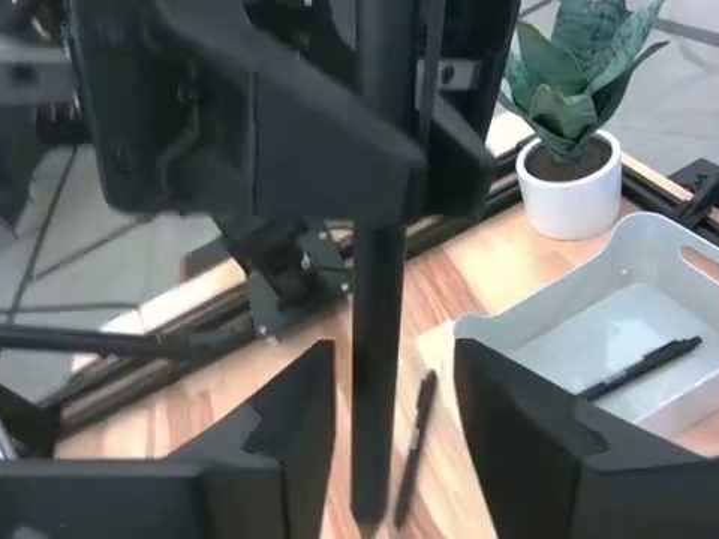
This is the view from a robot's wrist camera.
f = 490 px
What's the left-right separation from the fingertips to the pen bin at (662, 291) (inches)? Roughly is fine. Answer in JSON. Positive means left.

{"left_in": -10}

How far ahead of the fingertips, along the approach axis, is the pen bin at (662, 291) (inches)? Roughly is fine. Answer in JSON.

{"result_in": 11}

